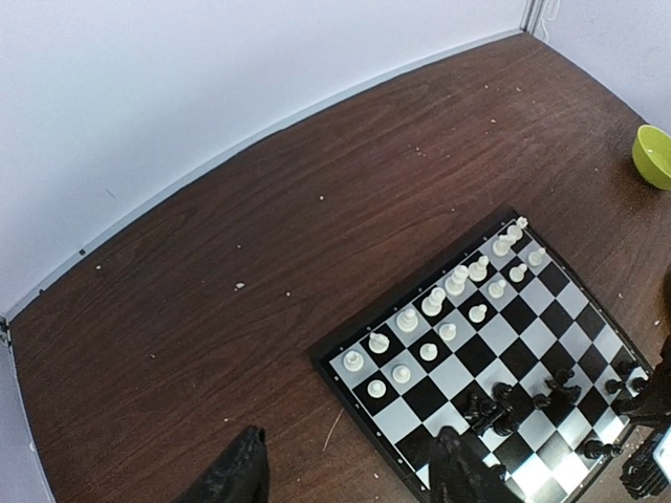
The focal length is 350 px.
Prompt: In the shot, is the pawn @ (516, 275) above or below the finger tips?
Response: In the shot, the pawn @ (516, 275) is above the finger tips.

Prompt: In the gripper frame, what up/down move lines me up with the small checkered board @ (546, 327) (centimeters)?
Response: The gripper's vertical error to the small checkered board @ (546, 327), expressed in its own frame, is 10.3 centimeters down.

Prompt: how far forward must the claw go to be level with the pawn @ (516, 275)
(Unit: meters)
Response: In the gripper's forward direction, the gap from the tips to the pawn @ (516, 275) measures 0.237 meters.

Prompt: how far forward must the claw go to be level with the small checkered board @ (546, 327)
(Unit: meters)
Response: In the gripper's forward direction, the gap from the tips to the small checkered board @ (546, 327) measures 0.197 meters.

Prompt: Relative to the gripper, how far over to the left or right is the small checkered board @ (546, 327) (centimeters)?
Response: The side-to-side move that centers the gripper on the small checkered board @ (546, 327) is 20.0 centimeters to the right.

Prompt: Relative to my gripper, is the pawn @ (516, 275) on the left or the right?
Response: The side of the gripper that the pawn @ (516, 275) is on is the right.

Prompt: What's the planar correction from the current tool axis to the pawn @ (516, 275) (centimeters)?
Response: To center the pawn @ (516, 275) on the tool axis, the gripper moves 17.2 centimeters to the right and 6.4 centimeters down.

